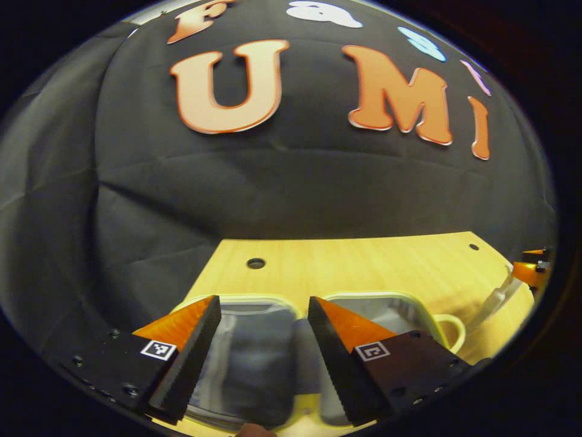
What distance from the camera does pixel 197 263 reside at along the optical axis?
650 millimetres

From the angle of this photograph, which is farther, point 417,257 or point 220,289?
point 417,257

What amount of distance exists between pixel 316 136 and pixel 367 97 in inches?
8.25

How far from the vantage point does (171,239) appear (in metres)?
0.594

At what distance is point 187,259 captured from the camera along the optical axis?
0.632 metres

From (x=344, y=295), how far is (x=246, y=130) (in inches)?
19.33

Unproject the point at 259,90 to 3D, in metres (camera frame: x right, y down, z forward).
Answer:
(-0.066, -0.365, 0.385)

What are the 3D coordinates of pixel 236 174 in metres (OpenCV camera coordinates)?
(-0.151, -0.141, 0.513)

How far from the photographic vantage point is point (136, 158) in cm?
42.4

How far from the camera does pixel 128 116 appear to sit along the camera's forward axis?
0.347 metres

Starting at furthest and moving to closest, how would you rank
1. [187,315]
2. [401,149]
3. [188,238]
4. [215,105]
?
1. [188,238]
2. [401,149]
3. [215,105]
4. [187,315]

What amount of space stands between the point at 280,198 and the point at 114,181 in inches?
22.47

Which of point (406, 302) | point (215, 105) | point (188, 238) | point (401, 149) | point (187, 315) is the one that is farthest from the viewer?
point (188, 238)

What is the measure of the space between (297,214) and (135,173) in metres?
0.543

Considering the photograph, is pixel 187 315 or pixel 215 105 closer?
pixel 187 315

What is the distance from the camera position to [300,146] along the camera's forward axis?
0.483m

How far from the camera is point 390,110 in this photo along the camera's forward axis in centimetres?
42.5

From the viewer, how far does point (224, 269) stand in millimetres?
495

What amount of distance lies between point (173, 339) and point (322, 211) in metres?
0.564

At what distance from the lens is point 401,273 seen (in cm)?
48.2

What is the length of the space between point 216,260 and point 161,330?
0.485 metres

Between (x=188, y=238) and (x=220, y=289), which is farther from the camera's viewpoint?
(x=188, y=238)

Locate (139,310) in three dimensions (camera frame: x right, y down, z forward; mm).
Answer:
(-596, 428, 518)
